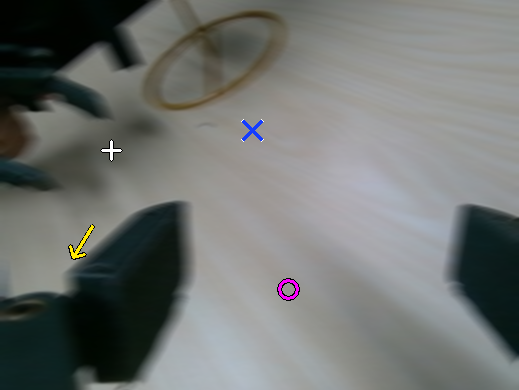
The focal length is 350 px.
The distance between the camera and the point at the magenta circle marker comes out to 19.2 cm.
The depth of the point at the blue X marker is 28.6 cm.
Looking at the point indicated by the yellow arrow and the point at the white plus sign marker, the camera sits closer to the point indicated by the yellow arrow.
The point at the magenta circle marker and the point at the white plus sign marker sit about 25.9 cm from each other.
